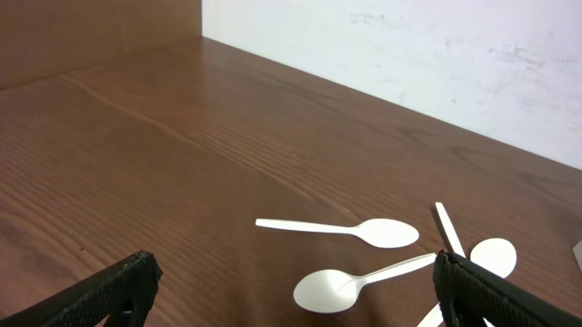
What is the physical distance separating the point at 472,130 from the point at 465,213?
253 millimetres

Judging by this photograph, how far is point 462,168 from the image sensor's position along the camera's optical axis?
0.450 m

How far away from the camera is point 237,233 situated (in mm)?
291

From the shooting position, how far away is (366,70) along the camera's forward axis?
58.5 cm

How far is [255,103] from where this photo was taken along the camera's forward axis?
0.502m

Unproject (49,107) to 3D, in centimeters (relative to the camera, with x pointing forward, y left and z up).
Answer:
(39.9, 33.2, 7.7)

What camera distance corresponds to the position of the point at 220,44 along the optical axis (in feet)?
2.301

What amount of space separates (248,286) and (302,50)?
0.508m

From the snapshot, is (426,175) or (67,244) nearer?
(67,244)

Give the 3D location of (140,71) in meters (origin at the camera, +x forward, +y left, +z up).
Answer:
(0.526, 0.273, 0.166)

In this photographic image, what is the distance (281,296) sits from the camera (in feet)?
0.816

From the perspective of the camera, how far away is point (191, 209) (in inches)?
11.98

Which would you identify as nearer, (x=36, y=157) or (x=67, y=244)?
(x=67, y=244)

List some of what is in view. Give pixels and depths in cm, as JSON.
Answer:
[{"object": "pale wall", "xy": [409, 64], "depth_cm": 54.3}]

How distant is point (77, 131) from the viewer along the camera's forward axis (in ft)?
1.217

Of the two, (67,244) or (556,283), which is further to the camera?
(556,283)

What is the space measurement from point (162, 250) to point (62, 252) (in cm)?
8.0

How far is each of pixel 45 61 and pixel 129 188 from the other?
30.7 cm
